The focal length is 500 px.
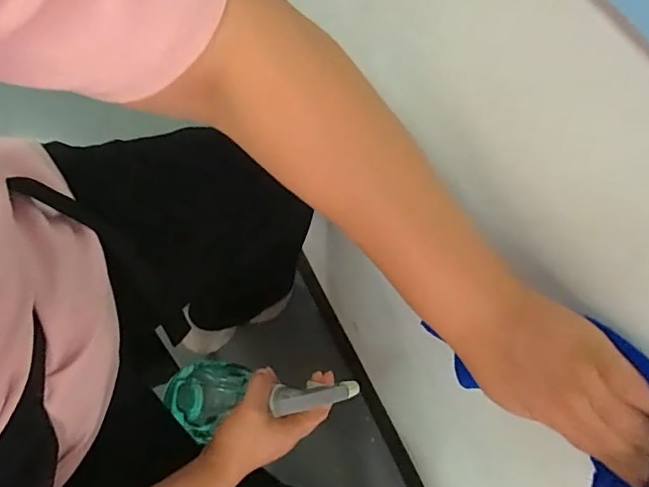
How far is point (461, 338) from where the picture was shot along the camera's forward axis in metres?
0.307

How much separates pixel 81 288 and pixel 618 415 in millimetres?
392

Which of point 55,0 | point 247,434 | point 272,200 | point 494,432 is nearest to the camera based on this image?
point 55,0

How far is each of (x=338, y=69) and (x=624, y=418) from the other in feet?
0.810

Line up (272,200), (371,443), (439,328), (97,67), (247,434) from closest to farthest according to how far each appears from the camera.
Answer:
(97,67) → (439,328) → (247,434) → (272,200) → (371,443)

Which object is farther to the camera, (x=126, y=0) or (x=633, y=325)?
(x=633, y=325)

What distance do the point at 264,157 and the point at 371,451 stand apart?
0.858 metres

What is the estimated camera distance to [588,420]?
0.939 ft

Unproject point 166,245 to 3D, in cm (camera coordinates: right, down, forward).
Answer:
(-17.1, 0.2, 54.0)

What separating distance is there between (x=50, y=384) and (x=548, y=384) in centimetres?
34.3

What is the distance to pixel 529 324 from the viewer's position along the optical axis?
28.6cm

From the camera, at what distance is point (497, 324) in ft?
0.960

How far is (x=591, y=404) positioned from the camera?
28.1 centimetres

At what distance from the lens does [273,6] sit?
25.3 centimetres

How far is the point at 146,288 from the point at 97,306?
122mm

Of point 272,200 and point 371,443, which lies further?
point 371,443

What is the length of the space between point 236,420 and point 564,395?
0.270m

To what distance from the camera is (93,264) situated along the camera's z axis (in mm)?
432

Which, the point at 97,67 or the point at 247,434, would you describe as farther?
the point at 247,434

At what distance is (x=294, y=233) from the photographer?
628 millimetres

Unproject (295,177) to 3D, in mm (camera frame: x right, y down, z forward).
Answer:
(-17, -39, 296)

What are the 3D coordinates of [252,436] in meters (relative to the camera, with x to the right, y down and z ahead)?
(-0.063, 0.168, 0.434)

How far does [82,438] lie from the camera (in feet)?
1.292
